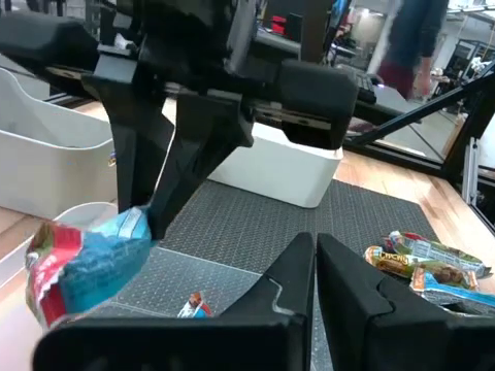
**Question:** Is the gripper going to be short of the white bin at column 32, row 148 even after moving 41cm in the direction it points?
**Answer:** No.

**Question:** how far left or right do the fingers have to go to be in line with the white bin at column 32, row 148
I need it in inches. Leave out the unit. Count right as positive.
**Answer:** -8.9

